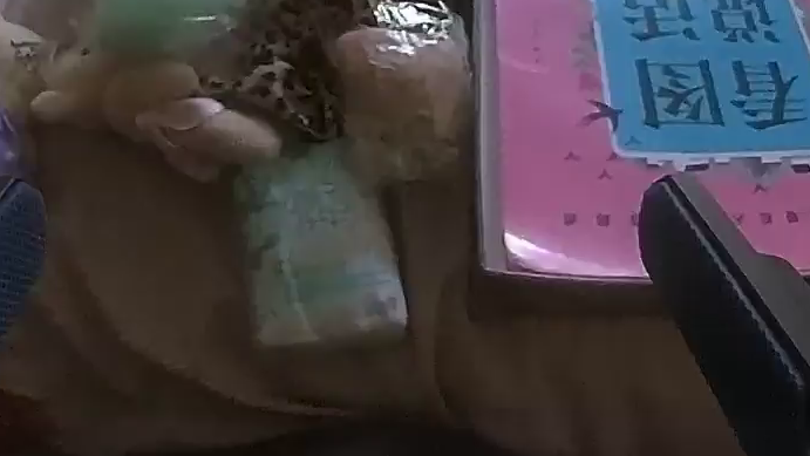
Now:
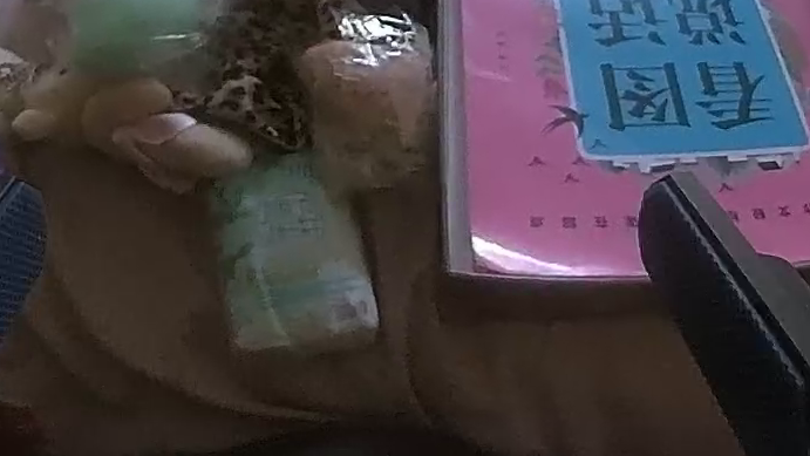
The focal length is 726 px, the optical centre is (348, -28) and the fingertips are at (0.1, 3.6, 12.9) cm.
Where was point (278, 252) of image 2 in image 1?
[306, 243]
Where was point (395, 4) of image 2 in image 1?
out of view
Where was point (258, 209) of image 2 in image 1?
[286, 199]
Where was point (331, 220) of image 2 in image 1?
[360, 213]
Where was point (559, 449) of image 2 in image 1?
[586, 448]
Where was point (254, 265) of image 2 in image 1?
[281, 257]
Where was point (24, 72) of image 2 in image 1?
[44, 51]
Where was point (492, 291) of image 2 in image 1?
[527, 289]
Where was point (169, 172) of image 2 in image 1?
[194, 159]
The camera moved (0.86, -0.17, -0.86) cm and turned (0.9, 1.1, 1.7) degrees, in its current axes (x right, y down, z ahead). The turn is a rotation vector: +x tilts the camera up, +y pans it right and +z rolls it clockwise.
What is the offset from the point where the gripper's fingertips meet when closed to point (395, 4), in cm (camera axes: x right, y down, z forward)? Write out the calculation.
Match in image 1: out of view, so can't triangulate
Estimated depth ≈ 29.6 cm
Right of the camera = (x − centre x) × depth / focal length = (395 − 348) × 29.6 / 726 = 1.9 cm
Down from the camera = (y − centre y) × depth / focal length = (4 − (-28)) × 29.6 / 726 = 1.3 cm
Offset = (right, down, depth) − fingertips = (1.9, 1.3, 29.6) − (0.1, 3.6, 12.9) = (1.8, -2.3, 16.7) cm
Would closing now pinch that exact spot? no
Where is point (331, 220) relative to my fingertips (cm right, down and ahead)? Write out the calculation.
Match in image 1: (360, 213)
Lens distortion: too large to triangulate
Estimated depth ≈ 25.1 cm
Right of the camera ≈ -0.6 cm
Down from the camera ≈ 9.0 cm
Offset = (right, down, depth) − fingertips = (-0.6, 9.0, 25.1) − (0.1, 3.6, 12.9) = (-0.7, 5.4, 12.2) cm
Would closing now pinch that exact spot? no
